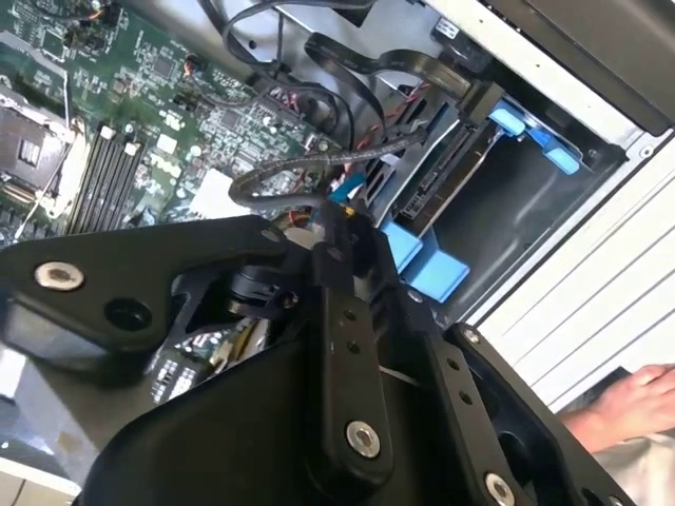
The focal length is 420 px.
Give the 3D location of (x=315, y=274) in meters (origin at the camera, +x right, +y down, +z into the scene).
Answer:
(-0.005, 0.006, 0.105)

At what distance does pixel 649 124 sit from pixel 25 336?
0.211 metres

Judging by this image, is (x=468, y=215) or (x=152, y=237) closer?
(x=152, y=237)

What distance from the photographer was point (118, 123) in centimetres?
32.7

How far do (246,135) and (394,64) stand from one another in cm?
20.7

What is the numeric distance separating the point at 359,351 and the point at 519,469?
0.157 feet

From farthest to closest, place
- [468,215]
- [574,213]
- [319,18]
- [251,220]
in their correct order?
1. [468,215]
2. [319,18]
3. [574,213]
4. [251,220]

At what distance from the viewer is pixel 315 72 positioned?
0.309 meters

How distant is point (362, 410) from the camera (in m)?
0.071

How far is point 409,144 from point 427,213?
0.122 ft

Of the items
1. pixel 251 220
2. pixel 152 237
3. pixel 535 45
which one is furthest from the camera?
pixel 535 45

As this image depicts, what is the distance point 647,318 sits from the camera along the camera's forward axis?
0.412 meters

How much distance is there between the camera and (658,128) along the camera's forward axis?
16.6 centimetres

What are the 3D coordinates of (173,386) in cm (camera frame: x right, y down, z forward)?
(-16.3, 13.5, 41.6)

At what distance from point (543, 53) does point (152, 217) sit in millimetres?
322

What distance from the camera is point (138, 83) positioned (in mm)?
313

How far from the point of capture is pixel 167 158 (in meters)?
0.340

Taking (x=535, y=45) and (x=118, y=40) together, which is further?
(x=118, y=40)

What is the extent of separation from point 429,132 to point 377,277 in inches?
4.48

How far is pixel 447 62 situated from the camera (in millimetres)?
218

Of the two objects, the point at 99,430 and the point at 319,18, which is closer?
the point at 99,430

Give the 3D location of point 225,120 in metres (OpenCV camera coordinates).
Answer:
(-0.086, -0.101, 0.323)

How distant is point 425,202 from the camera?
209 mm
